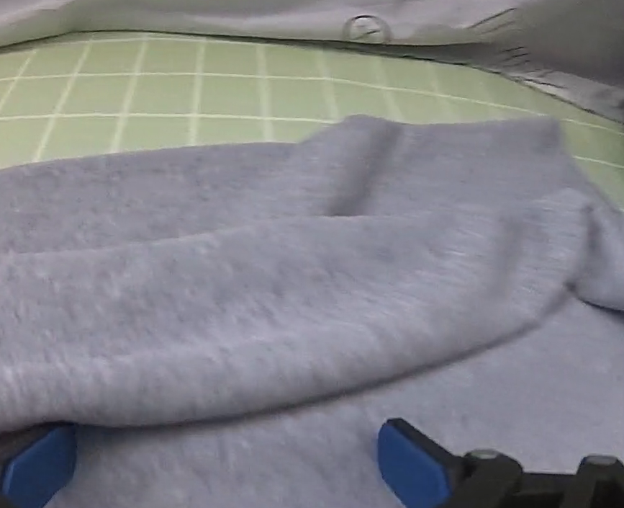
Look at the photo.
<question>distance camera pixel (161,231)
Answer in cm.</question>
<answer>Its depth is about 20.4 centimetres.</answer>
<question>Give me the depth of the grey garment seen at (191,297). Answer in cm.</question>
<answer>It's about 17.6 centimetres away.</answer>
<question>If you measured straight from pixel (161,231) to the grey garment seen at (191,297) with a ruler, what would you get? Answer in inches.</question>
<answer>Just about 1.6 inches.</answer>
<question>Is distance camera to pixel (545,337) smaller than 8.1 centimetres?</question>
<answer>nope</answer>
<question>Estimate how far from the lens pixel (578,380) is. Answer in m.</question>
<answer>Around 0.189 metres.</answer>
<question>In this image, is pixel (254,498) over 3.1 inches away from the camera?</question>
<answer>yep</answer>
